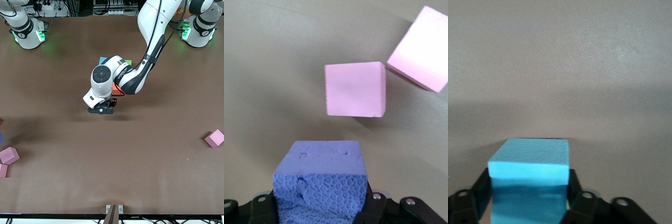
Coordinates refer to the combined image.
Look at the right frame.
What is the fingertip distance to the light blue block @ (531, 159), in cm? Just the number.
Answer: 4.2
